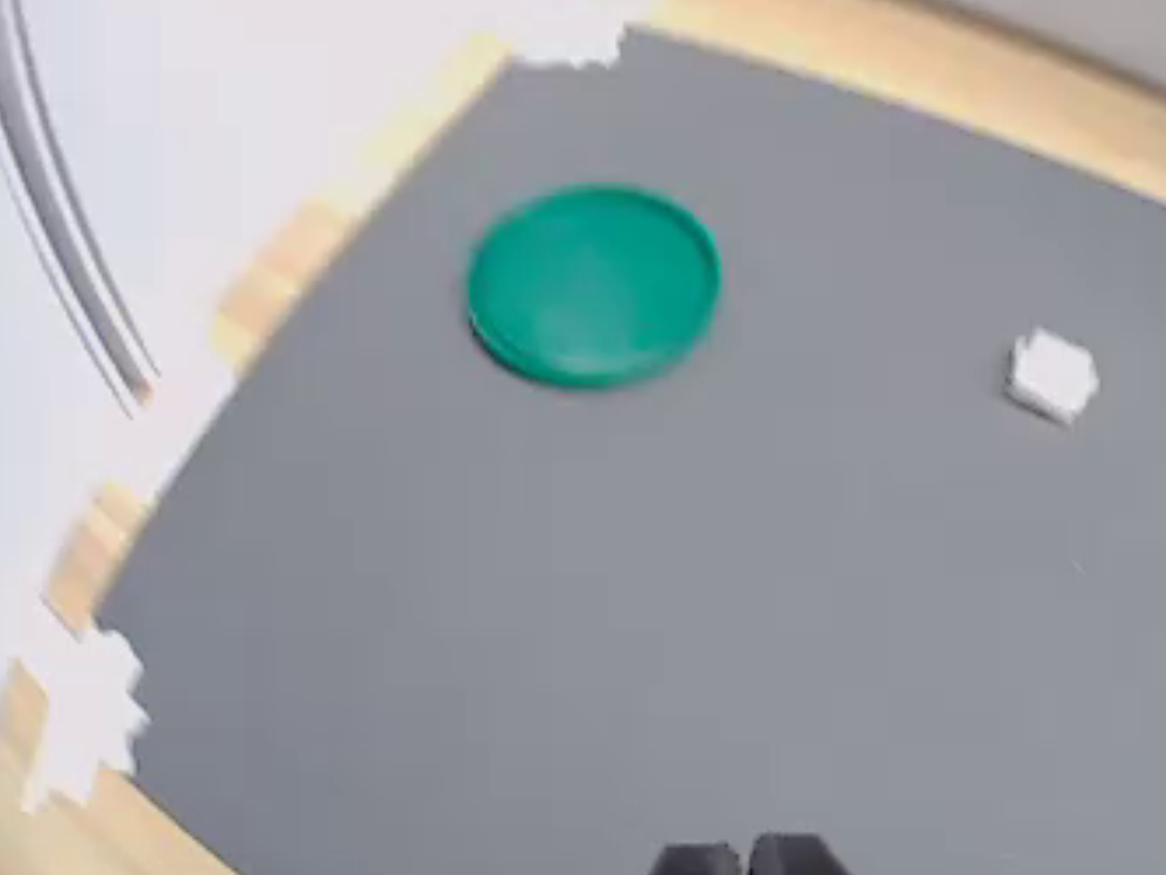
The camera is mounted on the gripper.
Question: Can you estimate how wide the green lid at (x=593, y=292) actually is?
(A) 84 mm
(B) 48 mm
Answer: (A) 84 mm

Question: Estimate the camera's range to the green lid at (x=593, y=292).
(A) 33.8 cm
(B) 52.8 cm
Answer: (A) 33.8 cm

